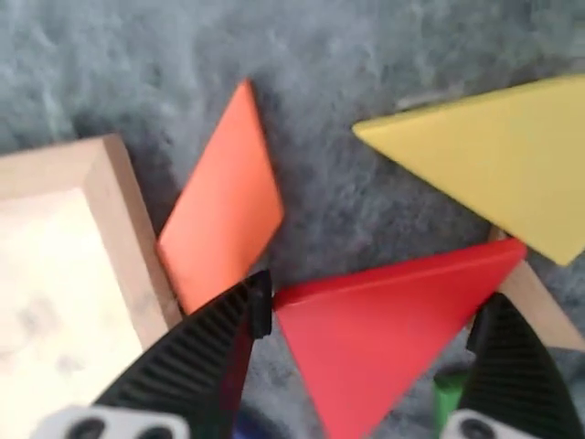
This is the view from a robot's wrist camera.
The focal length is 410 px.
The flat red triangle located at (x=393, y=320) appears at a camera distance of 11.2 centimeters.
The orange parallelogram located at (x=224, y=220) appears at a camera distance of 10.6 centimeters.
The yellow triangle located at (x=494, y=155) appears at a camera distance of 9.9 centimeters.
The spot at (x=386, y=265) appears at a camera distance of 11.9 centimeters.
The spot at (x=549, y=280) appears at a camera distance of 12.0 centimeters.
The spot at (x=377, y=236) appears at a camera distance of 11.6 centimeters.
